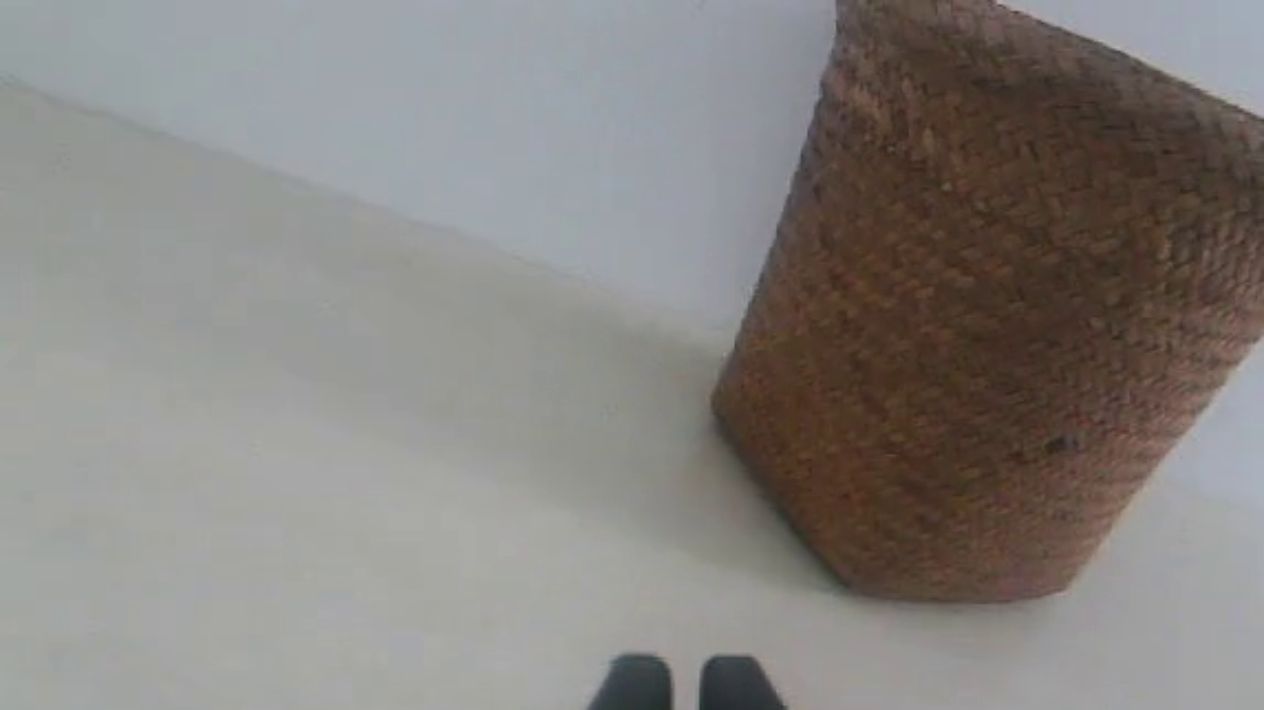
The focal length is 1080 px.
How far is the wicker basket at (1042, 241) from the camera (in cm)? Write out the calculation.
True size ≈ 24.9 cm
Edge pixels: (895, 597), (1142, 65)
Apparent size = √((1142 − 895)² + (597 − 65)²) = 587 px
Distance from the camera = focal length × true size ÷ apparent size = 1080 × 24.9 ÷ 587 = 45.8 cm
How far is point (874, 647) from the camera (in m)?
0.481
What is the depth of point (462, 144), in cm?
63.6
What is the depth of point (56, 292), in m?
0.478
